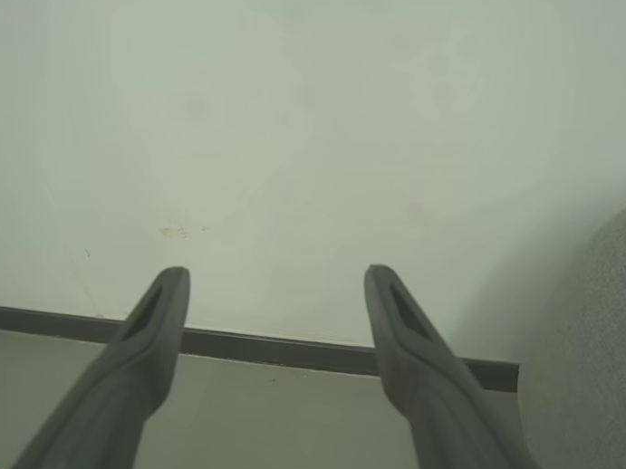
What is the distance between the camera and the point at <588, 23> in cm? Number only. 31.3
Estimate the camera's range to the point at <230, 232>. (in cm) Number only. 47.7
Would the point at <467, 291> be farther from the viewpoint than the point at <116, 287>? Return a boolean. false
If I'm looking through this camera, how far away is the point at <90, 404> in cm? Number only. 6.8
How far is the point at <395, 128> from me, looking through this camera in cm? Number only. 38.1
